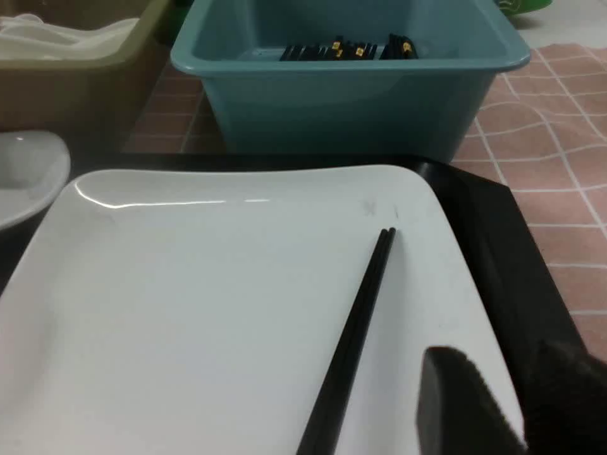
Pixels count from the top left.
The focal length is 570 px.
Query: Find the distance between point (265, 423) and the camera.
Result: 255 mm from the camera.
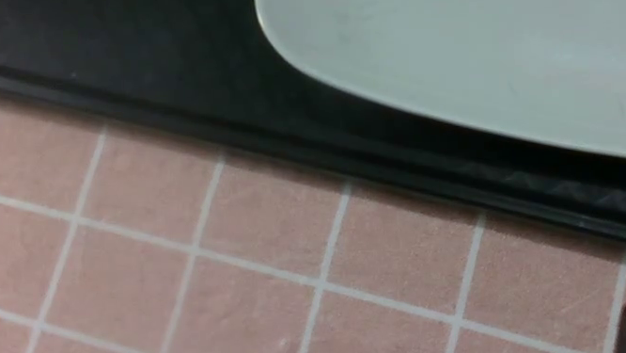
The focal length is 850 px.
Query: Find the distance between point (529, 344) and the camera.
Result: 285 mm from the camera.
